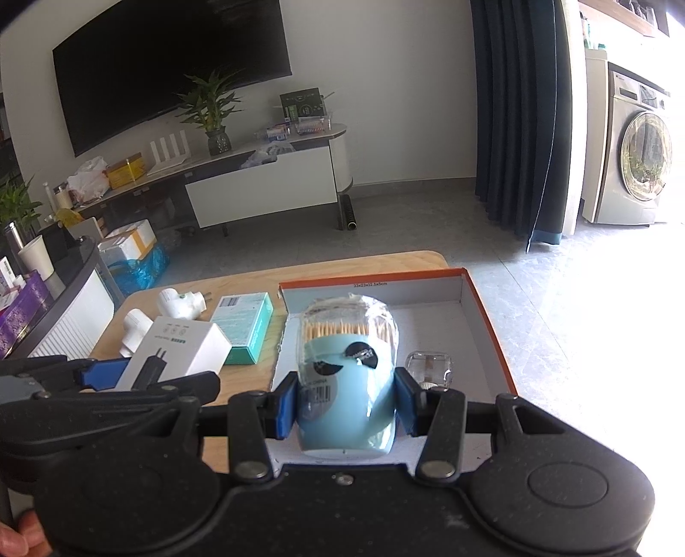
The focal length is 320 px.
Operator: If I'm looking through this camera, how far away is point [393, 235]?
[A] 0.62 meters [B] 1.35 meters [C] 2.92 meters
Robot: [B]
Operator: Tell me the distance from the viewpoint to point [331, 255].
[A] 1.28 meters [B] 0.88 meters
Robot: [A]
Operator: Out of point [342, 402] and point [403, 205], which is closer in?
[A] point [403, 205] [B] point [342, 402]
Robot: [B]
